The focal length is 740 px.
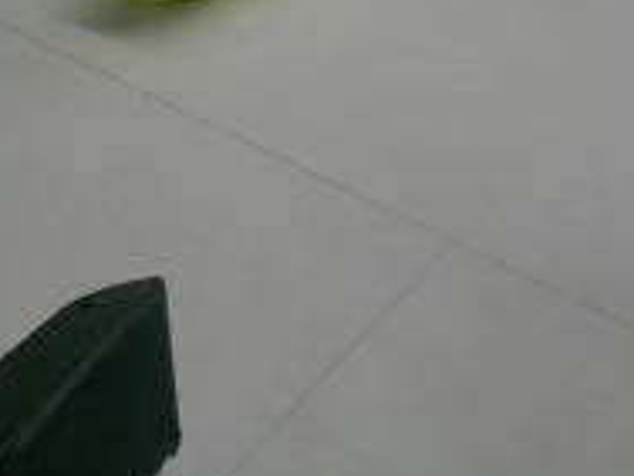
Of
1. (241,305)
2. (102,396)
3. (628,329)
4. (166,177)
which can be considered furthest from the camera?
(166,177)

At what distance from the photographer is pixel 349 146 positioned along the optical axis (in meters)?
0.23

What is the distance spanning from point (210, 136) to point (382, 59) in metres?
0.07

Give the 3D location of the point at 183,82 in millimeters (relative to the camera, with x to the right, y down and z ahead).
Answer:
(-46, -55, 273)

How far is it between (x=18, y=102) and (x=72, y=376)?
23.2 cm

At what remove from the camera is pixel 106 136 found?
257 millimetres

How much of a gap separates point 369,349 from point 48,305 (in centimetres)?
9.0

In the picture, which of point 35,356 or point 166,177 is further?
point 166,177

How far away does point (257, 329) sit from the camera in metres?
0.19

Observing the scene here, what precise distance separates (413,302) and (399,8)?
0.15 meters

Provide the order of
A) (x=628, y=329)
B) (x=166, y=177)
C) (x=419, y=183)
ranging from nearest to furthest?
(x=628, y=329)
(x=419, y=183)
(x=166, y=177)

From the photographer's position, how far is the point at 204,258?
20.9 cm

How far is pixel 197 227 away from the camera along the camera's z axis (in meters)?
0.22

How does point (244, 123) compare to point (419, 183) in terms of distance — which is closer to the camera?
point (419, 183)

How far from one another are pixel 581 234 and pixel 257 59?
0.462ft

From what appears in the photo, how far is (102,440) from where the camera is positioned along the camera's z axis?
7.7 centimetres

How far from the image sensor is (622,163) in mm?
206

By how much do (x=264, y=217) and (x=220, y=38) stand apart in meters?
0.10

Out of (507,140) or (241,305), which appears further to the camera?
(507,140)

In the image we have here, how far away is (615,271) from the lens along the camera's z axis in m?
0.18

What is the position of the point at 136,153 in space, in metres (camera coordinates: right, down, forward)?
(-0.057, -0.027, 0.248)

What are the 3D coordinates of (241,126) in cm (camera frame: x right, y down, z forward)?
(-2.4, -3.6, 24.9)

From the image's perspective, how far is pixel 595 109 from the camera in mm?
225
